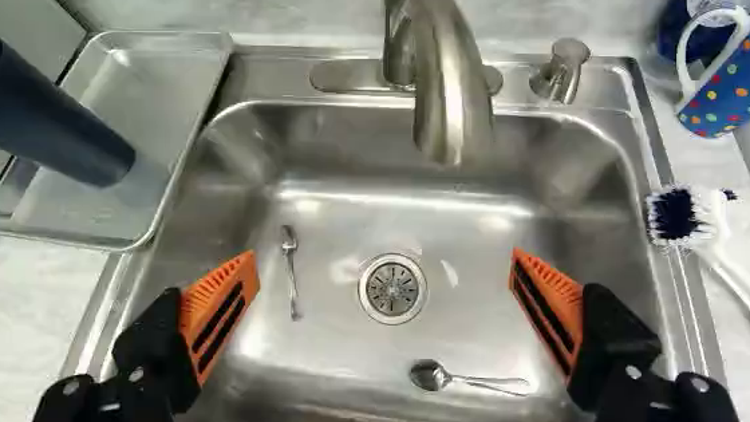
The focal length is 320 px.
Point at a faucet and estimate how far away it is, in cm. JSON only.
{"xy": [431, 54], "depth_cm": 19.2}
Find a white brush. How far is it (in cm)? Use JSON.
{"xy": [685, 215], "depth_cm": 29.9}
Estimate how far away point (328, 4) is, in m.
0.434
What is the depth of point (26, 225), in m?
0.380
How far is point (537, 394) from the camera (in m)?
0.445
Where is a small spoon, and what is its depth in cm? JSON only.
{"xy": [429, 375], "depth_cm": 47.6}
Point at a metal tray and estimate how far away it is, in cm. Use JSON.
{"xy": [149, 83], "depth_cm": 47.4}
